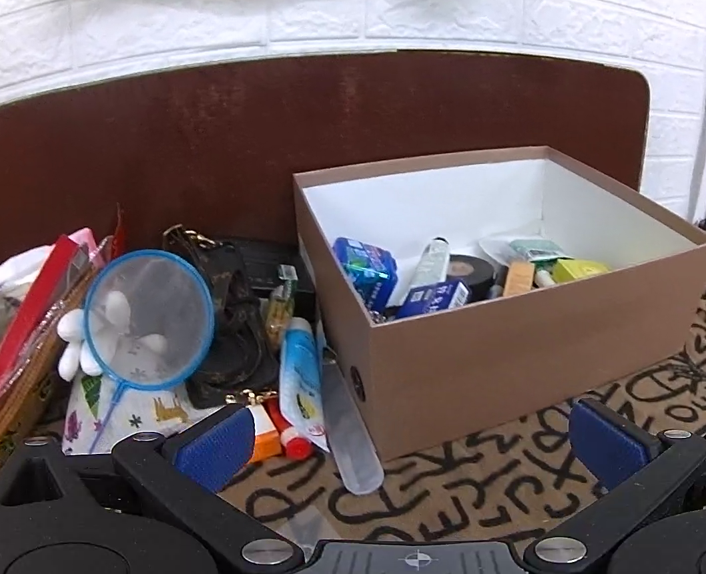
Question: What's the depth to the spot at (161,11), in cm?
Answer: Estimated at 42 cm.

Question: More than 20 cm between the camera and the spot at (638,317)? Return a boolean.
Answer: True

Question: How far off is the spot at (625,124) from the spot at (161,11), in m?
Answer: It's about 0.58 m.

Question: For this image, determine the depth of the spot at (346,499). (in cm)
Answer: That's 31 cm.

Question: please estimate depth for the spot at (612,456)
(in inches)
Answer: Depth: 4 in.

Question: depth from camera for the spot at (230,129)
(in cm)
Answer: 47 cm from the camera.

